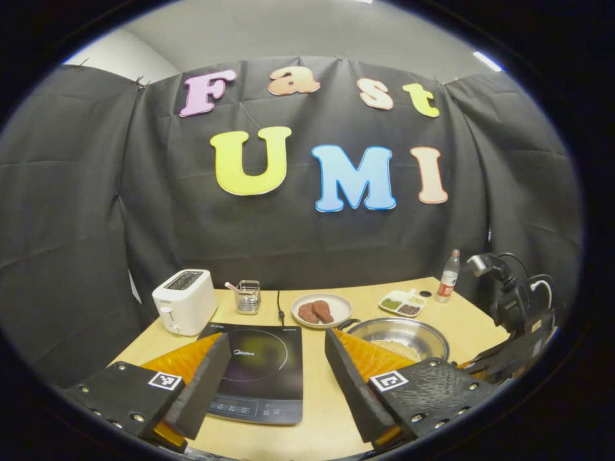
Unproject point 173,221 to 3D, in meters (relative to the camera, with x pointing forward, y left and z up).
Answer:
(0.787, 0.606, 0.049)

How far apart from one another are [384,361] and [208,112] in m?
1.093

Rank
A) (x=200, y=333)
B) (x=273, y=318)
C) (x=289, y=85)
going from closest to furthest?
(x=200, y=333) → (x=273, y=318) → (x=289, y=85)

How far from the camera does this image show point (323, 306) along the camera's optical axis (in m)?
0.701

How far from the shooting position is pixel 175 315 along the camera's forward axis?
1.480ft

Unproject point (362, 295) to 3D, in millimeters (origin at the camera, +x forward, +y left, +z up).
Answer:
(828, -248, -315)

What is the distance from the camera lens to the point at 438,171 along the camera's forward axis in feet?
2.934

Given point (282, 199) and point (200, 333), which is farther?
point (282, 199)

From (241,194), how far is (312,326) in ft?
2.084

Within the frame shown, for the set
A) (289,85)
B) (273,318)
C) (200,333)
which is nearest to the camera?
(200,333)

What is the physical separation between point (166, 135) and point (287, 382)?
118.3cm

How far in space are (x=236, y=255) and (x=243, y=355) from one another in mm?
535

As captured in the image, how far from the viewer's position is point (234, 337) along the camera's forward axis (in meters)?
0.460

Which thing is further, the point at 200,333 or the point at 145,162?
the point at 145,162

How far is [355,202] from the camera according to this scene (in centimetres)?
86.7

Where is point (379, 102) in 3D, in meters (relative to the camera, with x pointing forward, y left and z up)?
(0.808, -0.399, 0.734)

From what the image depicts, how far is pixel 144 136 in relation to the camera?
2.288 ft

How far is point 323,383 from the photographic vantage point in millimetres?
351

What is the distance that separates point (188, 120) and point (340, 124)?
719 mm

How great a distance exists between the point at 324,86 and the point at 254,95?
34.6 centimetres

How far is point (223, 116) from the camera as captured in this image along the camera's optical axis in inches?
29.46

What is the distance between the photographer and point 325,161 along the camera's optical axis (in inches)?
32.56

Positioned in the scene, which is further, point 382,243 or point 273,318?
point 382,243
